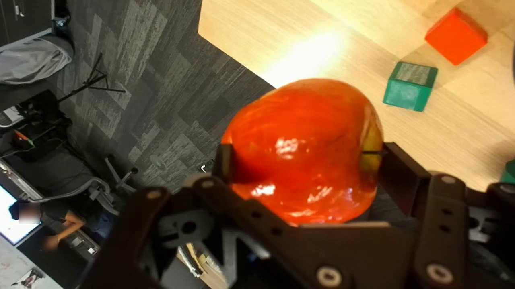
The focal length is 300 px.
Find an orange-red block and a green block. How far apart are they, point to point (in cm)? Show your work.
Orange-red block: at (456, 36), depth: about 24.2 cm
Green block: at (413, 76), depth: about 27.1 cm
Offset in the image plane: about 3.2 cm
Depth offset = 27.1 - 24.2 = 2.9 cm
Total distance = sqrt(offset in the image plane^2 + depth offset^2) = sqrt(3.2^2 + 2.9^2) = 4.3 cm
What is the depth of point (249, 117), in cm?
14.6
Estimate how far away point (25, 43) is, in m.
1.840
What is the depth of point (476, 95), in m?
0.278
